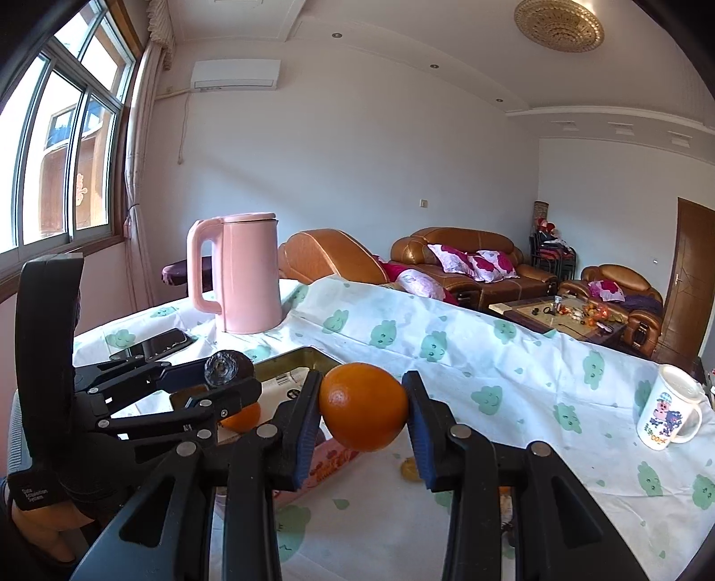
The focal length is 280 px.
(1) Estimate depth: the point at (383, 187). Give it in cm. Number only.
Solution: 262.3
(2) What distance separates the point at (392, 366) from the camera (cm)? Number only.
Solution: 40.4
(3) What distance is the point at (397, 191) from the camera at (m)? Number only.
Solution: 2.699
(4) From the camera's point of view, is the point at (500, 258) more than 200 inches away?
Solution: No
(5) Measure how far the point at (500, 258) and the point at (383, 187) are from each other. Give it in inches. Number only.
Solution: 61.5
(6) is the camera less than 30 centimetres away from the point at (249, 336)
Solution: No
